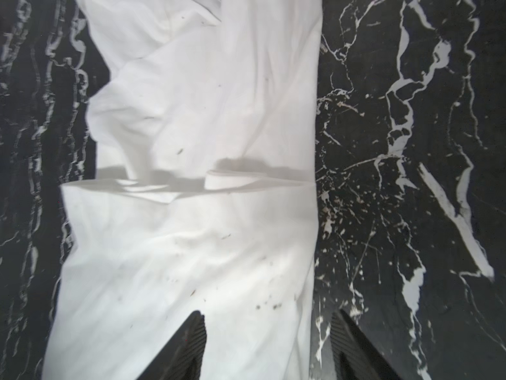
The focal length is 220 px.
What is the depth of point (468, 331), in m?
0.139
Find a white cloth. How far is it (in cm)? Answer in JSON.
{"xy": [192, 219], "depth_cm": 16.6}
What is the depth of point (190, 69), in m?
0.192
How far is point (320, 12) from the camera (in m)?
0.184
